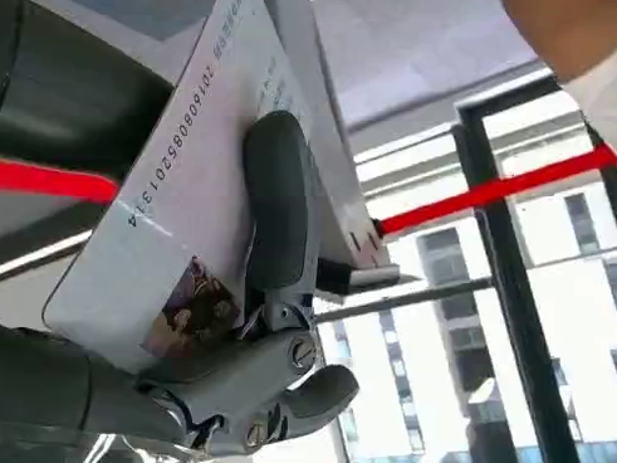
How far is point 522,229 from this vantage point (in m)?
2.960

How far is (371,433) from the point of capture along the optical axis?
3.316m

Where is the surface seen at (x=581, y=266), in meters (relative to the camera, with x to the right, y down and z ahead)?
(1.360, 0.175, 2.835)

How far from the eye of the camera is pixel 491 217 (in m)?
2.984

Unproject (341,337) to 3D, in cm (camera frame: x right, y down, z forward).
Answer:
(19.6, 66.7, 343.1)

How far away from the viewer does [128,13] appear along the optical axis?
1.775 metres

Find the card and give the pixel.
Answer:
[196, 199]

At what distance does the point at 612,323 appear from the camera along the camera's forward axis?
2760 millimetres

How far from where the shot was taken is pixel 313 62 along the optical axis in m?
1.254

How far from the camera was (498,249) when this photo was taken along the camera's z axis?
2953 millimetres

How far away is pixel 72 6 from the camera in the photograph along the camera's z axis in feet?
5.559
